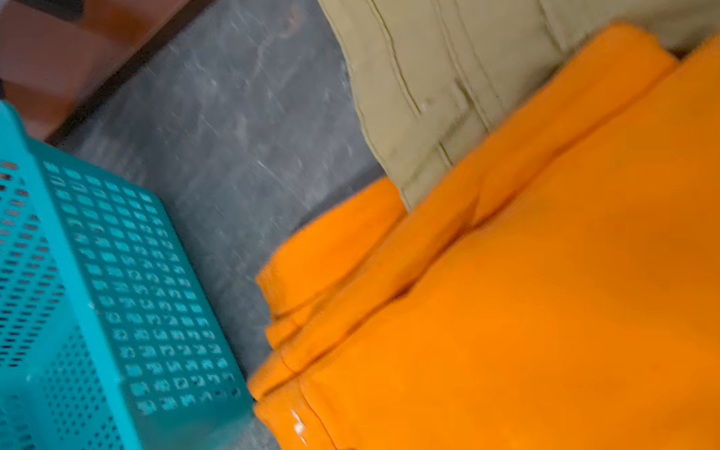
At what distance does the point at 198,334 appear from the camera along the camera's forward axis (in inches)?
12.12

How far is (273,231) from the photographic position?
1.032 ft

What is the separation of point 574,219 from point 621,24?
0.067 meters

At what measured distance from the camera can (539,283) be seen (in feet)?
0.581

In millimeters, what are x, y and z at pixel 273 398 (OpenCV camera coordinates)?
(-48, 92, 253)

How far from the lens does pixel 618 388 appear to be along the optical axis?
0.528ft

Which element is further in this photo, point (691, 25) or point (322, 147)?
point (322, 147)

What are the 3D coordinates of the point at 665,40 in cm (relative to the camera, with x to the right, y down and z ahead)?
(11.9, -6.6, 17.4)

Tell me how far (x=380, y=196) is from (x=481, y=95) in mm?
71

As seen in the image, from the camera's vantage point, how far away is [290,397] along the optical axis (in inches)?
9.65

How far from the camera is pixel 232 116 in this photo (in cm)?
34.2

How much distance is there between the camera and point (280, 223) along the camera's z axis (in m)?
0.311

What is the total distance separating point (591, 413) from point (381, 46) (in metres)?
0.186

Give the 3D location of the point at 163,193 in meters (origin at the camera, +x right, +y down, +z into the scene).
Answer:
(-0.151, -0.020, 0.381)

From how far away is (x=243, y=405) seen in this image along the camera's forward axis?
300 millimetres

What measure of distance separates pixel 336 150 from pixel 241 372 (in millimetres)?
159

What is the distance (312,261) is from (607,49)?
6.72 inches

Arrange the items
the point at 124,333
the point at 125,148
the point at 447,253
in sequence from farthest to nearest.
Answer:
the point at 125,148 > the point at 124,333 > the point at 447,253

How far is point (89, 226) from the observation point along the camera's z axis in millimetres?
296

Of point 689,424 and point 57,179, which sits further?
point 57,179

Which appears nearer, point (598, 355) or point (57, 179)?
point (598, 355)

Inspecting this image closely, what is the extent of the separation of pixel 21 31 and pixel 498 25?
18.48 inches

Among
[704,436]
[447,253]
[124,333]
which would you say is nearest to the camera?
[704,436]
